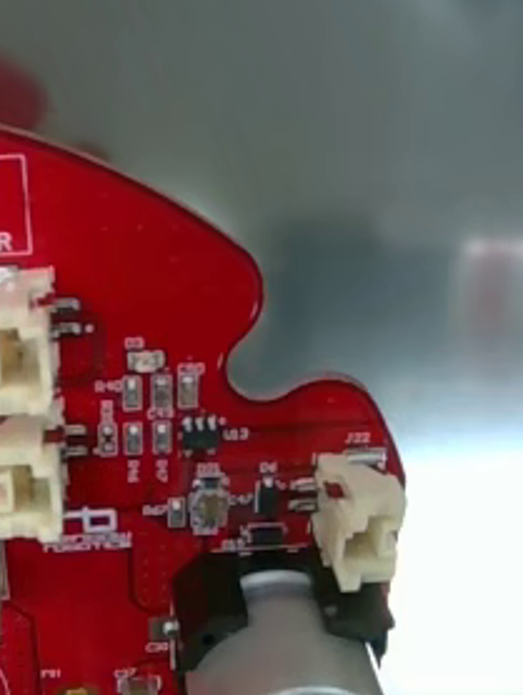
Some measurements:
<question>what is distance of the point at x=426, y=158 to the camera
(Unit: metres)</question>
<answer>0.133 m</answer>
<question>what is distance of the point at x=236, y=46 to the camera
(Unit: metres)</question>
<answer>0.118 m</answer>
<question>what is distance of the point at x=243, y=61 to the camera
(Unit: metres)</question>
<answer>0.119 m</answer>
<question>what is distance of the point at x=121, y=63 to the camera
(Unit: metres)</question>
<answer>0.114 m</answer>
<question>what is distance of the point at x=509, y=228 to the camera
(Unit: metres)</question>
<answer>0.142 m</answer>
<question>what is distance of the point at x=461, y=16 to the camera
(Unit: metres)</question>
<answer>0.127 m</answer>
